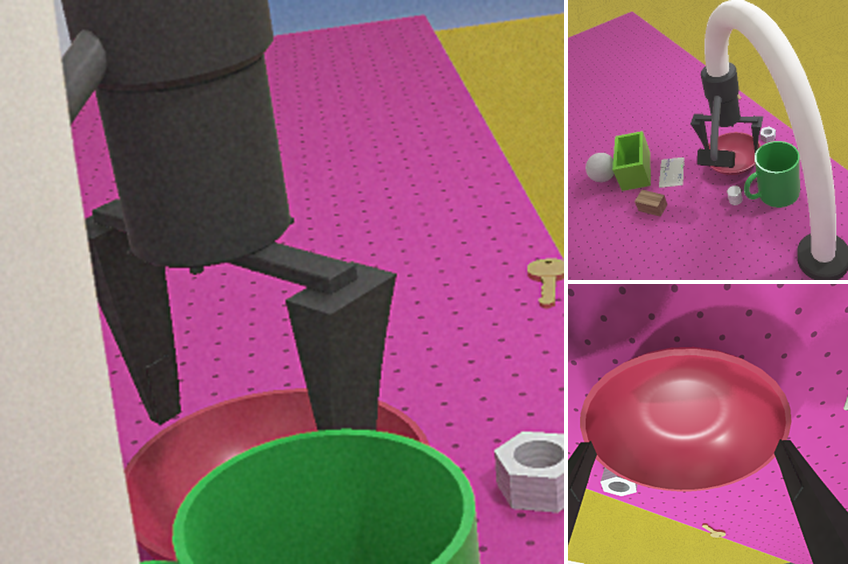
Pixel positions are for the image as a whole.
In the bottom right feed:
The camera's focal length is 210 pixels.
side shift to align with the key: Right 48 millimetres
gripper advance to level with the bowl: 42 millimetres
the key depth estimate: 326 millimetres
